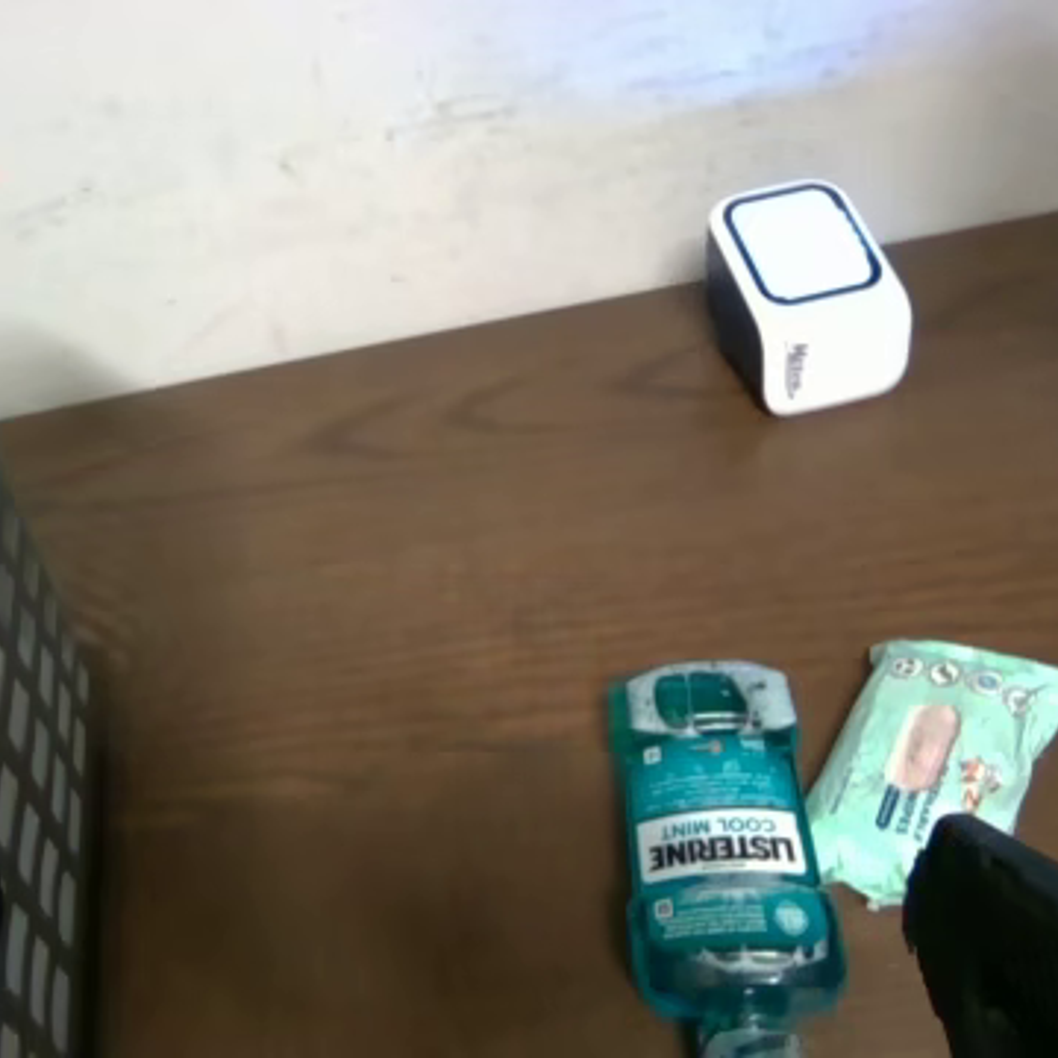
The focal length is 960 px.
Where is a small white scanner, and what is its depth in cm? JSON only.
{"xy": [806, 298], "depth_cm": 52.9}
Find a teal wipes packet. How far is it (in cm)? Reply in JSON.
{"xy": [962, 706], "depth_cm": 37.2}
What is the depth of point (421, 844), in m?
0.399
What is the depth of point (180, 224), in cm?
60.1
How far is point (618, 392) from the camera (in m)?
0.596
